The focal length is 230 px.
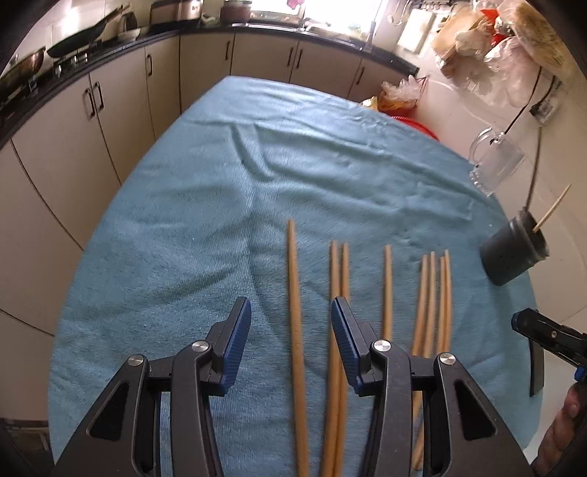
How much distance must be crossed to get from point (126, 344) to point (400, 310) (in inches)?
8.57

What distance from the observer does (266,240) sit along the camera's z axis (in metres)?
0.18

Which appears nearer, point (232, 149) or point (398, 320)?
point (398, 320)

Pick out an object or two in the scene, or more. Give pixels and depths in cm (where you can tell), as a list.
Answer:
- clear glass mug (495,161)
- blue cloth (183,219): 17.4 cm
- dark cup (514,252)
- single chopstick (293,286): 16.6 cm

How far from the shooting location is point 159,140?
0.22 meters

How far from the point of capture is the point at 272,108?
1.022 feet

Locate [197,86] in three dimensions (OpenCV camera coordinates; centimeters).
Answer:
(-61.6, -102.7, 110.9)

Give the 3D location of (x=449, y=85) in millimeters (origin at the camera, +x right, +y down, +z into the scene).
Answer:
(731, -736, 650)

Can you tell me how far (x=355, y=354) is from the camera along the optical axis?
2.78 inches

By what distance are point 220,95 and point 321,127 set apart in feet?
0.61

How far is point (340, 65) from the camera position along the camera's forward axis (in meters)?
0.97

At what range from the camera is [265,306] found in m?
0.15

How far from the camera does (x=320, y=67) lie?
39.42 inches

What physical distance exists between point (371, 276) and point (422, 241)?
94mm

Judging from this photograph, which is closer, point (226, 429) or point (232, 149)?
point (226, 429)

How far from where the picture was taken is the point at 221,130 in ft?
0.82

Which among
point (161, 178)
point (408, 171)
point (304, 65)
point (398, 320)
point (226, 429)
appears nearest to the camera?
point (226, 429)

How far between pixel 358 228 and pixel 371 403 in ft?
0.52
